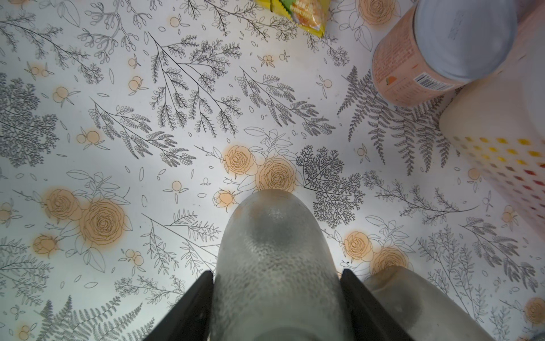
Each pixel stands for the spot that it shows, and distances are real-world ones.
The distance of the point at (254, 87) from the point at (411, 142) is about 17.1 centimetres.
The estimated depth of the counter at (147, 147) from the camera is 18.6 centimetres.
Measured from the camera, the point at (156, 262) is 18.7 centimetres away.
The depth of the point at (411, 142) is 20.0 centimetres.
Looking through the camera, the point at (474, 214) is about 20.5 centimetres away.
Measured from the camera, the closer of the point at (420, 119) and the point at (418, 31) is the point at (418, 31).
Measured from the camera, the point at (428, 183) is 20.1 centimetres away.
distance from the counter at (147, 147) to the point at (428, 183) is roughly 28.8 centimetres
